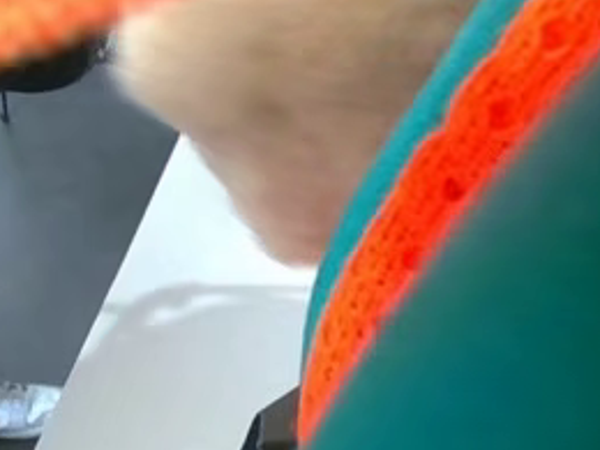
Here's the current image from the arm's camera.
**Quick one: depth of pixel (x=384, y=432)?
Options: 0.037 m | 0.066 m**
0.066 m

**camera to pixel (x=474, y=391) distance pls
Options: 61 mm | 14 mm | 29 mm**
61 mm

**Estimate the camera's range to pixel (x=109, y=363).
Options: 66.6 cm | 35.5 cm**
35.5 cm

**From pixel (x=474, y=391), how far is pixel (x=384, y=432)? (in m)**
0.008 m

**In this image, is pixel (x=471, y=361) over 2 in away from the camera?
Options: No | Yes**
Yes

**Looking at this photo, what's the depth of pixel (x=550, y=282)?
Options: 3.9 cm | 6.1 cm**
6.1 cm

